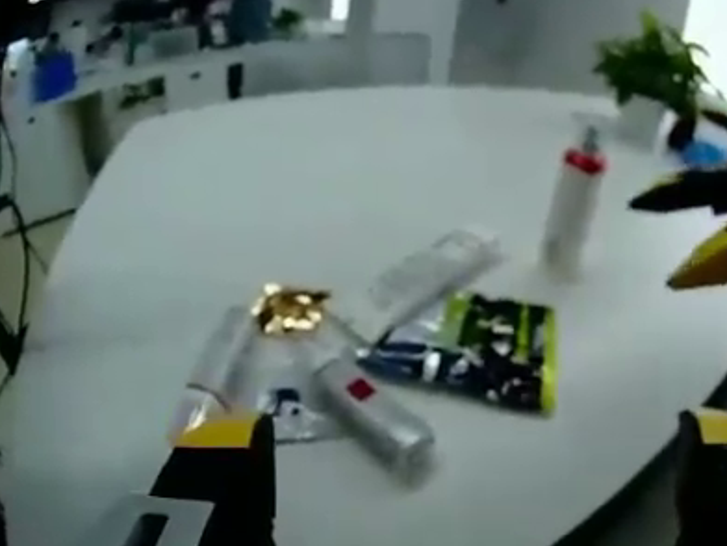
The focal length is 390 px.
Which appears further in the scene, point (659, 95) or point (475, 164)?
point (659, 95)

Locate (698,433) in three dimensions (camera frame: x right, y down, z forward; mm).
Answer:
(83, 45, 69)

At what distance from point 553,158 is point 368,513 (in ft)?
2.22

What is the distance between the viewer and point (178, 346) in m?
0.31

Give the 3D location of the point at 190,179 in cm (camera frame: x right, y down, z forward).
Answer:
(-28.4, -14.0, 57.5)

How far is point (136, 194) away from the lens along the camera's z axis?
1.788 feet

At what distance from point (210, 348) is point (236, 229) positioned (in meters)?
0.21

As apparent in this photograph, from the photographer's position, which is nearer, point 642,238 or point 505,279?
point 505,279

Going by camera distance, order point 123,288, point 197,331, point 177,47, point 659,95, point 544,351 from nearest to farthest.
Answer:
point 544,351 < point 197,331 < point 123,288 < point 659,95 < point 177,47

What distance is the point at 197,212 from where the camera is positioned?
0.49m

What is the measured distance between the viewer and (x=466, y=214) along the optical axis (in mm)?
474

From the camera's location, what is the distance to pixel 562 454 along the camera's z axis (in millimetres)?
216

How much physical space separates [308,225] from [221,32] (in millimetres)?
4024

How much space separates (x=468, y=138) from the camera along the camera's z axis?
0.73 m

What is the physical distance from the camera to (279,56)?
1.25m

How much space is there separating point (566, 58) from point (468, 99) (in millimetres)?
1935

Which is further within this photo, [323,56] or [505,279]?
[323,56]

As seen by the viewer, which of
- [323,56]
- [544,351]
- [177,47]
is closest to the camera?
[544,351]

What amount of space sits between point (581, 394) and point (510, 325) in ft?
0.28

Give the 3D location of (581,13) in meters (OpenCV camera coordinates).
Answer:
(1.401, -1.810, 1.977)

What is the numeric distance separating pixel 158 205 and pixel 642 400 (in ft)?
2.00

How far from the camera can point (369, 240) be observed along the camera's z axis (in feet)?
1.41

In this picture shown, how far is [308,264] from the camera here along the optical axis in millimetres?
396
